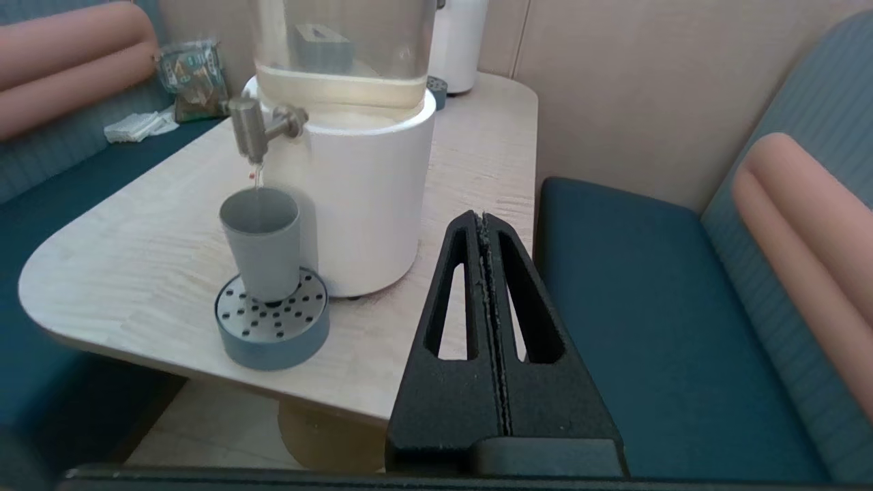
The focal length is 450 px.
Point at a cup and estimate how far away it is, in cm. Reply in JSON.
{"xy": [259, 213], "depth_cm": 47.8}
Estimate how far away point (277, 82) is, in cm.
42.6
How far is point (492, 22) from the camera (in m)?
1.285
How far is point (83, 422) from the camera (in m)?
0.869
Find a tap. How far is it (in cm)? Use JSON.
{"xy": [253, 134], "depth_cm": 39.4}
